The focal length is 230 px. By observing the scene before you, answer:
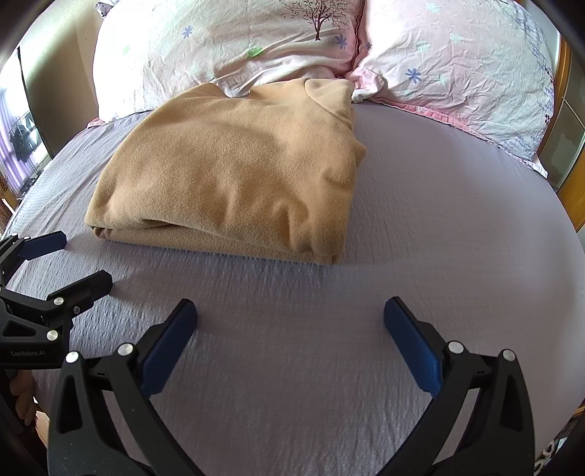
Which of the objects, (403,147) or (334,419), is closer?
(334,419)

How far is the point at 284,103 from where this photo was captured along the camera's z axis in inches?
7.23

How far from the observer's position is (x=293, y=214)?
0.368 feet

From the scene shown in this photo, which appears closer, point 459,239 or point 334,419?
point 334,419

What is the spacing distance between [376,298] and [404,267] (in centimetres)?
3.2

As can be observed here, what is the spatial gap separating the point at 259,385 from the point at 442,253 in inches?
5.98

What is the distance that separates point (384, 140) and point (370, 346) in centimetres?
22.4

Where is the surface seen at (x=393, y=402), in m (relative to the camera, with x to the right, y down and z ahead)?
(0.055, 0.089, 0.088)

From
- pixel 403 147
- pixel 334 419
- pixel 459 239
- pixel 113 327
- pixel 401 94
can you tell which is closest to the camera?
pixel 334 419

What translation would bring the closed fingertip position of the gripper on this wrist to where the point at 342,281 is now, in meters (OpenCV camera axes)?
(0.029, -0.010, 0.003)

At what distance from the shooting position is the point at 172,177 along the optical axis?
122 mm

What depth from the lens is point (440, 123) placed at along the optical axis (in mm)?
285

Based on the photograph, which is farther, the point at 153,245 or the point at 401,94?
the point at 401,94

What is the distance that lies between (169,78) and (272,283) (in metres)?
0.35

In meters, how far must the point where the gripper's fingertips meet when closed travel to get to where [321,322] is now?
0.02

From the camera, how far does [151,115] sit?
15.4 cm

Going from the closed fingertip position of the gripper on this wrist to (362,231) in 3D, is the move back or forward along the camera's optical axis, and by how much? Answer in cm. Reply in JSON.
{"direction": "forward", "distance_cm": 2.5}

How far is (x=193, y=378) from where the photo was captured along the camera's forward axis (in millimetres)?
96

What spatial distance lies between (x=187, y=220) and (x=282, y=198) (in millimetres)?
54

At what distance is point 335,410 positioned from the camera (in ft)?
0.29

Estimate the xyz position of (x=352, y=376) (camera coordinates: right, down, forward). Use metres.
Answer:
(0.032, 0.073, 0.099)

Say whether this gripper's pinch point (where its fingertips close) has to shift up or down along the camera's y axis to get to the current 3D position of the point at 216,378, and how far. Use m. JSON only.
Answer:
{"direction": "down", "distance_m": 0.038}

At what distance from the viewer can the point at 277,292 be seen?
0.13 meters

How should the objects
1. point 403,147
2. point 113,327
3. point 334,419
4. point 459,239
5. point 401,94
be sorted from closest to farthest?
point 334,419, point 113,327, point 459,239, point 403,147, point 401,94

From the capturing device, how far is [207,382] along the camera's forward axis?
0.314 ft

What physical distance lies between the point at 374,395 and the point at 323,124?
0.17m

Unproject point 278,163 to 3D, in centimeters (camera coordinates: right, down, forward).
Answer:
(-0.8, -4.6, 13.3)
